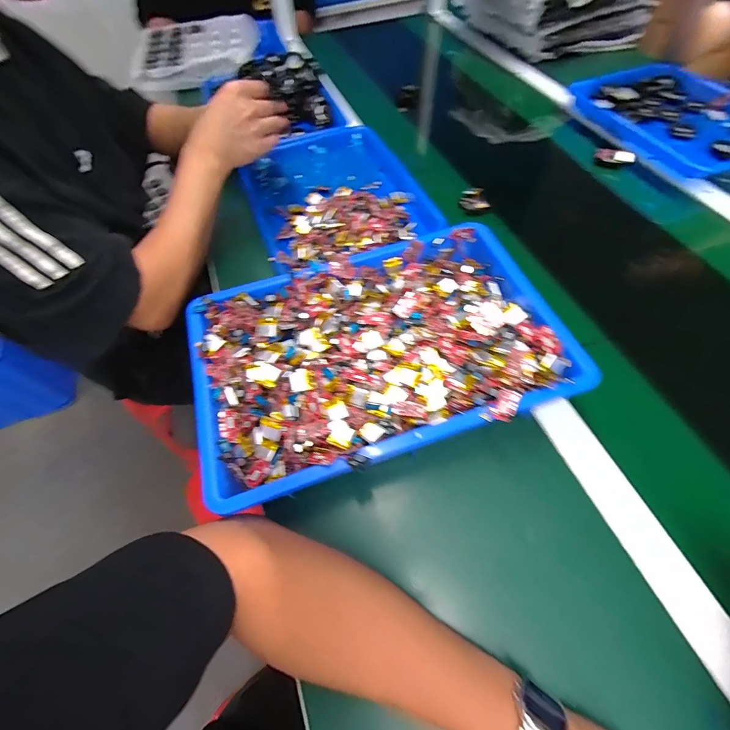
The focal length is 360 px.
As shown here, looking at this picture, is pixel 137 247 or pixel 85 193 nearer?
pixel 137 247

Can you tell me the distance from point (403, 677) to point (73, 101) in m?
0.782

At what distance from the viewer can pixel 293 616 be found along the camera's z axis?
10.33 inches

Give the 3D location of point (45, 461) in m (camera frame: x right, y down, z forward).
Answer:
(-1.101, 0.332, 1.231)

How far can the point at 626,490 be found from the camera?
0.343 m

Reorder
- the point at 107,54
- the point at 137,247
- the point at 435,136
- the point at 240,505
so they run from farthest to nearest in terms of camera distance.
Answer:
the point at 435,136 → the point at 107,54 → the point at 137,247 → the point at 240,505

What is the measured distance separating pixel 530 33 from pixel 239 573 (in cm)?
106.5

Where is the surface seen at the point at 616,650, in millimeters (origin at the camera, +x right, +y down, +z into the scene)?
(205, 233, 292)

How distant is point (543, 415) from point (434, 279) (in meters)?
0.198

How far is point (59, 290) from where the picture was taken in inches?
15.73

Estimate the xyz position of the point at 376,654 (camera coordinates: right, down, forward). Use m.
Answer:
(0.009, 0.220, 0.271)

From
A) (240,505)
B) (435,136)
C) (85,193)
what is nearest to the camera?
(240,505)

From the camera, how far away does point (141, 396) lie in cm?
66.0

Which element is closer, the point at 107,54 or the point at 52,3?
the point at 52,3

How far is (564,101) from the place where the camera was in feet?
2.224

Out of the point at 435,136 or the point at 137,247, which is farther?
the point at 435,136

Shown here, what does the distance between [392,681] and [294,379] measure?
249 millimetres

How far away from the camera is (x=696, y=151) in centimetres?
57.1

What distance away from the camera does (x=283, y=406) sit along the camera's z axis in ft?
1.124

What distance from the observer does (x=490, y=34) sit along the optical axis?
2.798 feet

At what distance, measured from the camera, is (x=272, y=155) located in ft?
1.938

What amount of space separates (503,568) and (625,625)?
0.098m

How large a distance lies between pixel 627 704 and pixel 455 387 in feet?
0.903
